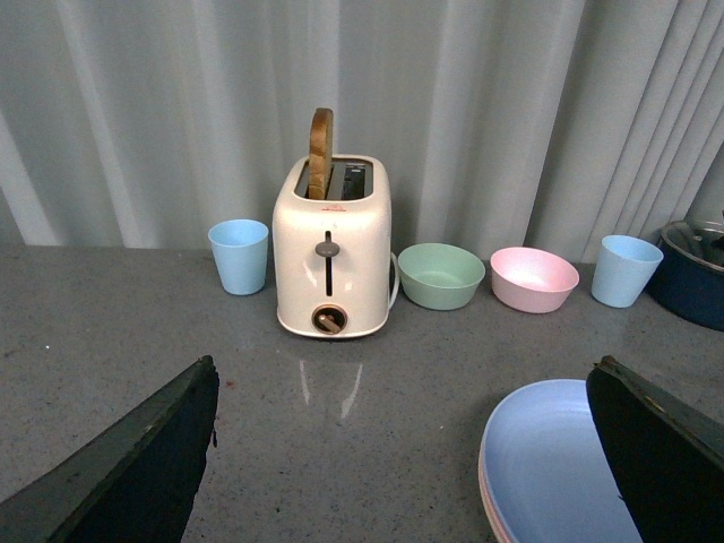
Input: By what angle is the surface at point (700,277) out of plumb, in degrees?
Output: Approx. 4 degrees.
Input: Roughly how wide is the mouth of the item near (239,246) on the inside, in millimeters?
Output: Approx. 80 millimeters.
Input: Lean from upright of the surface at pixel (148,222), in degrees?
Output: Approx. 5 degrees.
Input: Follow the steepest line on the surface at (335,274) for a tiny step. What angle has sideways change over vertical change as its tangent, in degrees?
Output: Approx. 1 degree.
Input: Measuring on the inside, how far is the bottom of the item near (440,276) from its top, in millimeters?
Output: Approx. 38 millimeters.
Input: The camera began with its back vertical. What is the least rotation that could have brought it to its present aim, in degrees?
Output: Approx. 30 degrees.
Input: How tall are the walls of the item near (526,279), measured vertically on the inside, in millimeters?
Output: Approx. 36 millimeters.
